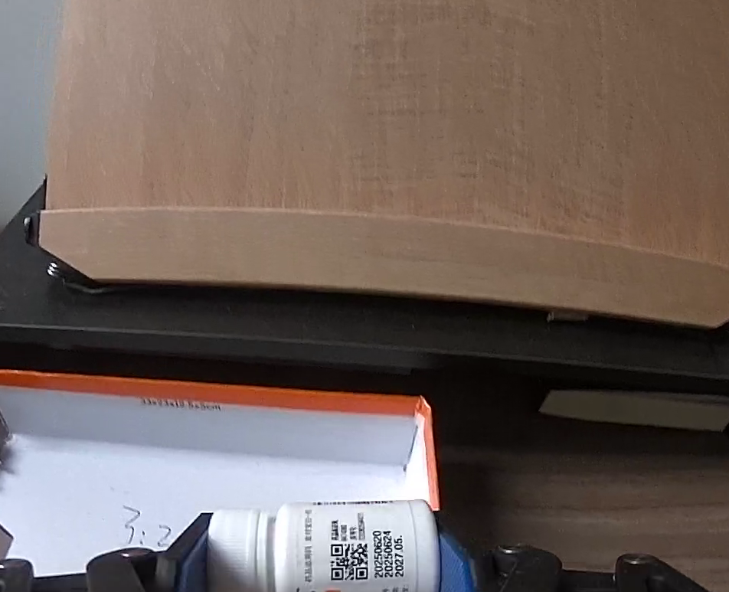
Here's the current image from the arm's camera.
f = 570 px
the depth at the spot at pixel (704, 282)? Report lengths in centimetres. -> 25.8
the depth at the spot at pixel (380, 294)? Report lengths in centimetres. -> 25.5
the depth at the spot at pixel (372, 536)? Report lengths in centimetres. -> 11.2
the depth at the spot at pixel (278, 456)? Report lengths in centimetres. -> 26.9
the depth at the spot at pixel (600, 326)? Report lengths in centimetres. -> 26.3
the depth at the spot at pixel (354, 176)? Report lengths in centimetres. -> 26.2
